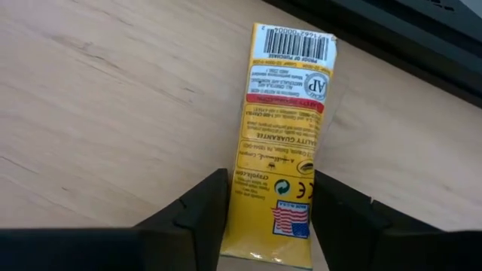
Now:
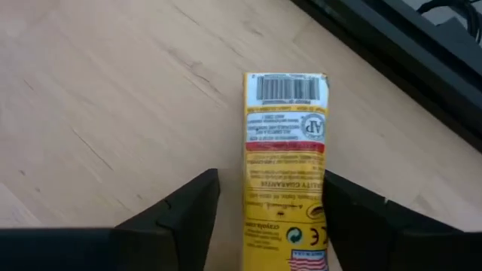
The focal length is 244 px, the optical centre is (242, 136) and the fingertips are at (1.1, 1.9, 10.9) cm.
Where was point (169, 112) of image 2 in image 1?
[71, 97]
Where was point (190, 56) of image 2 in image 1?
[78, 38]
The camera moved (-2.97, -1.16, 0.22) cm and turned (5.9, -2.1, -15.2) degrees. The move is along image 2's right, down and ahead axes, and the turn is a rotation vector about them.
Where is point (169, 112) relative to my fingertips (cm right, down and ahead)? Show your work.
In image 1: (71, 97)
Lens distortion: small
With the camera's turn undone = (71, 97) rotated by (-5.9, 2.1, 15.2) degrees = (99, 82)
Parallax in x = 99 - 169 = -70 px
Pixels from centre = 99 - 242 = -143 px
Depth = (focal length * move right - pixels from centre * move ahead) / parallax = (244 * (-2.97) - (-143) * 0.22) / (-70) = (-724.68 - (-31.46)) / (-70) = -693.22 / (-70) = 9.9 cm
Right of the camera = (x - centre x) * depth / focal length = (169 - 242) * 9.9 / 244 = -3.0 cm
Down from the camera = (y - centre y) * depth / focal length = (112 - 136) * 9.9 / 244 = -1.0 cm
Offset = (right, down, depth) - fingertips = (-3.0, -1.0, 9.9) - (1.1, 1.9, 10.9) = (-4.1, -2.9, -1.0) cm
Would closing now pinch that exact spot? no
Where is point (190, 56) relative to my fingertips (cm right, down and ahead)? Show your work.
In image 1: (78, 38)
Lens distortion: small
With the camera's turn undone = (78, 38) rotated by (-5.9, 2.1, 15.2) degrees = (123, 32)
Parallax in x = 123 - 190 = -67 px
Pixels from centre = 123 - 242 = -119 px
Depth = (focal length * move right - pixels from centre * move ahead) / parallax = (244 * (-2.97) - (-119) * 0.22) / (-67) = (-724.68 - (-26.18)) / (-67) = -698.5 / (-67) = 10.4 cm
Right of the camera = (x - centre x) * depth / focal length = (190 - 242) * 10.4 / 244 = -2.2 cm
Down from the camera = (y - centre y) * depth / focal length = (56 - 136) * 10.4 / 244 = -3.4 cm
Offset = (right, down, depth) - fingertips = (-2.2, -3.4, 10.4) - (1.1, 1.9, 10.9) = (-3.3, -5.3, -0.5) cm
Would closing now pinch that exact spot? no
